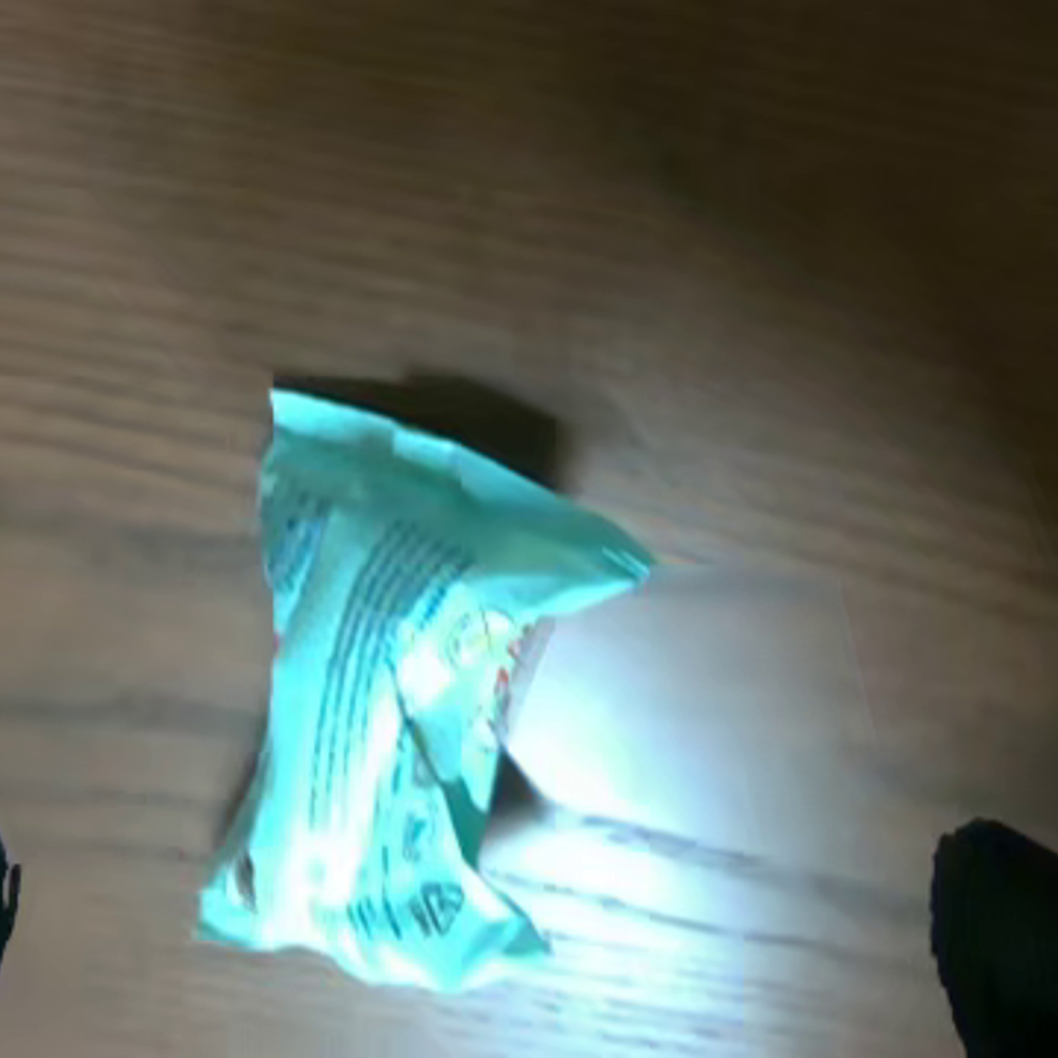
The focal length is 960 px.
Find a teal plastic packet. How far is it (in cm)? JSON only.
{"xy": [433, 553], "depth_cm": 17.0}
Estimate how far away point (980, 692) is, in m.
0.213
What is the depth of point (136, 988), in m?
0.241
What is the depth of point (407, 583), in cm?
16.7
